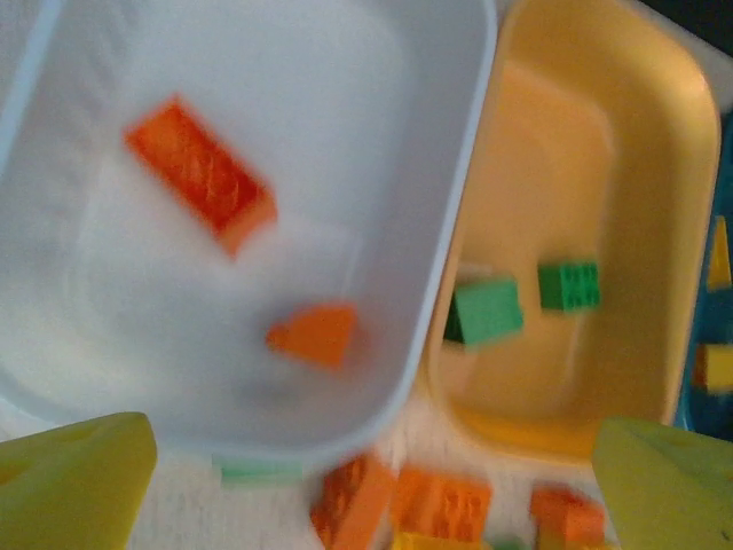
| range to the smaller orange-red brick seen at (x=315, y=335) (cm) | 20.5 |
| pixel of the orange-yellow tray | (x=641, y=172) |
| long orange-red brick pixel | (x=201, y=174) |
